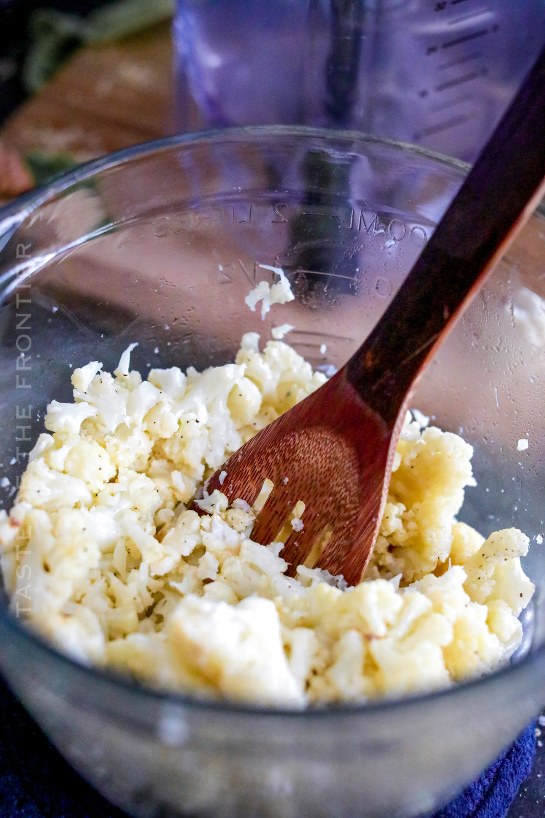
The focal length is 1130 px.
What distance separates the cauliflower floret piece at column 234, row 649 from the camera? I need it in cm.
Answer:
35 cm.
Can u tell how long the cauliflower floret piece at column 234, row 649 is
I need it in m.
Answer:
0.05 m.
